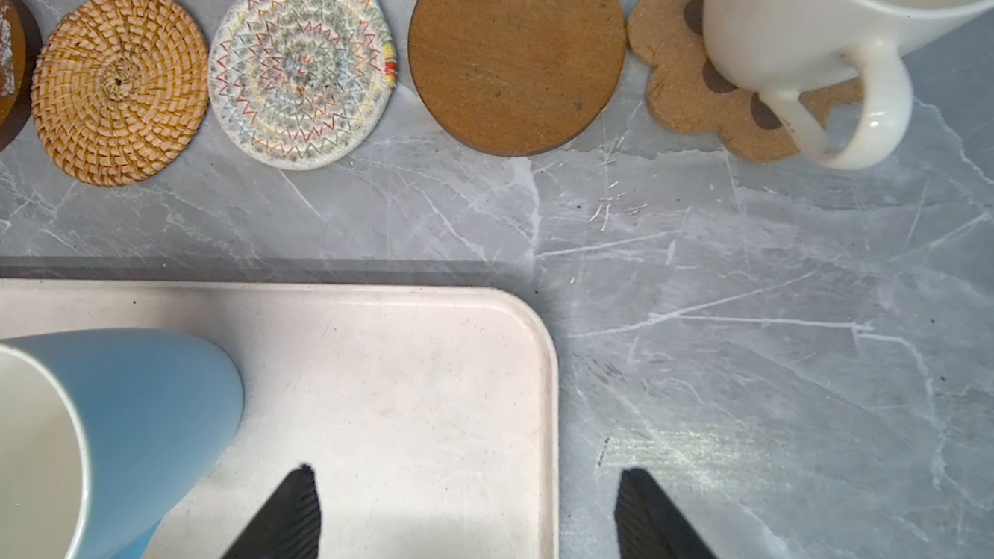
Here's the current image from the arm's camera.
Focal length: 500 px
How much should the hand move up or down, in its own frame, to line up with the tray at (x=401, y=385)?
Down by 3.8 inches.
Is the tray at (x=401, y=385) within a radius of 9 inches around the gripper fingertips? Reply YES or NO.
YES.
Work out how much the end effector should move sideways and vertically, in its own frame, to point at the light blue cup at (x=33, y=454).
Left by 7.0 inches; down by 3.5 inches.
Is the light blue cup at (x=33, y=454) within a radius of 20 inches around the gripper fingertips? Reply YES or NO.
YES.
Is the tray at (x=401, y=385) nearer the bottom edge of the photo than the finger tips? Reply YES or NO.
NO.
